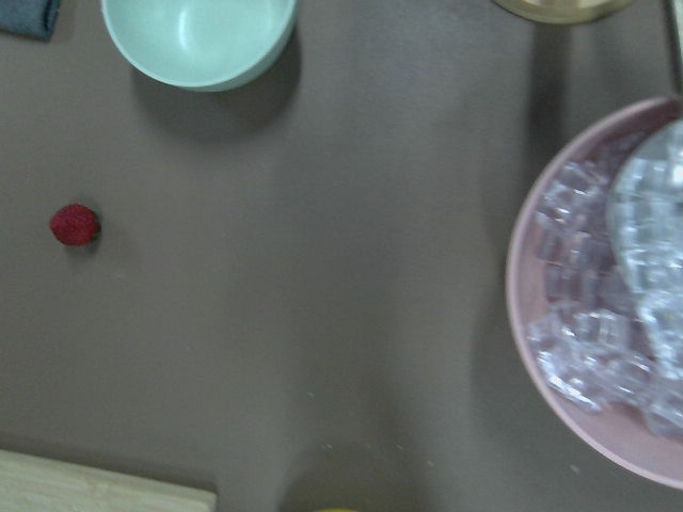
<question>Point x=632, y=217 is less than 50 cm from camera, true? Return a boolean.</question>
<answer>true</answer>
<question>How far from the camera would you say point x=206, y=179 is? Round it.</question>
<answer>approximately 37 cm</answer>
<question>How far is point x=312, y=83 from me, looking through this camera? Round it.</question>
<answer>approximately 37 cm</answer>
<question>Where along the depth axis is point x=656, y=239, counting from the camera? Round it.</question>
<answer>approximately 25 cm</answer>
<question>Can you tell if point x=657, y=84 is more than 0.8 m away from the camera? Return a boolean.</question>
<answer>false</answer>
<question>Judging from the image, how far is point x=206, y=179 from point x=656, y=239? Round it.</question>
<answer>approximately 30 cm</answer>
